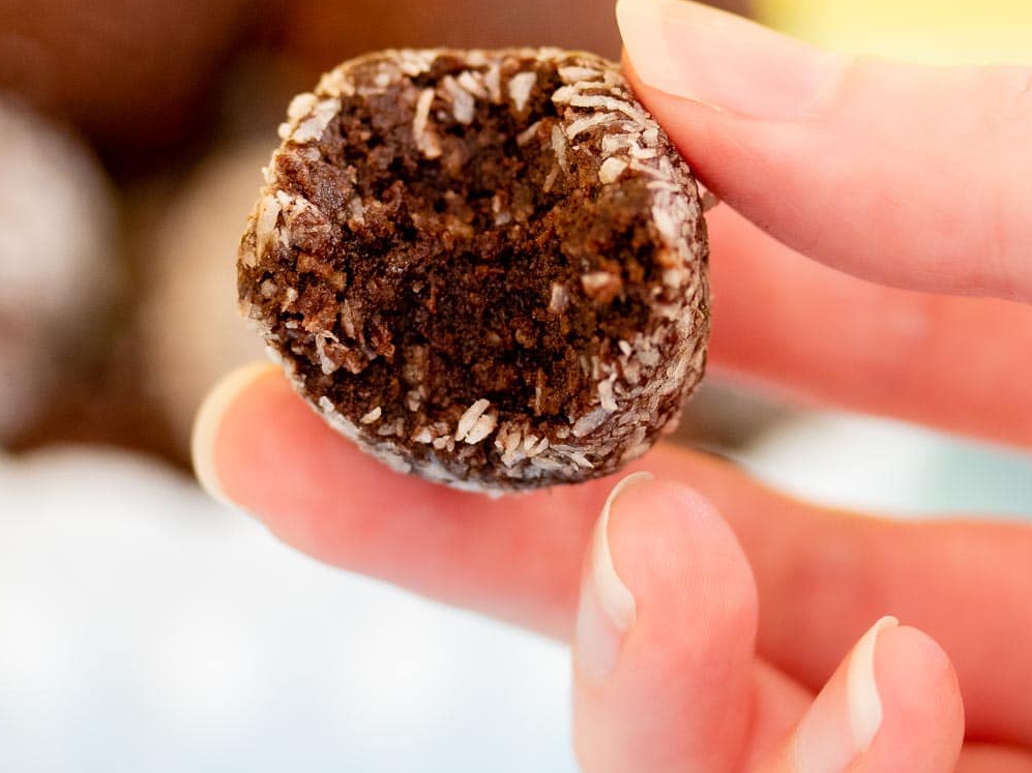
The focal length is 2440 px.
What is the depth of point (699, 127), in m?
0.139
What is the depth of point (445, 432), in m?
0.140
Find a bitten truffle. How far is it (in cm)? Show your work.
Location: (481, 264)
Edges: (284, 139), (687, 392)
Size in pixels = sqrt((687 - 284)**2 + (392 - 139)**2) = 476 px
Actual size ~ 2.7 cm
Depth = focal length * actual size / size in pixels = 2440 * 2.7 / 476 = 13.8 cm
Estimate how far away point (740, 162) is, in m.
0.139
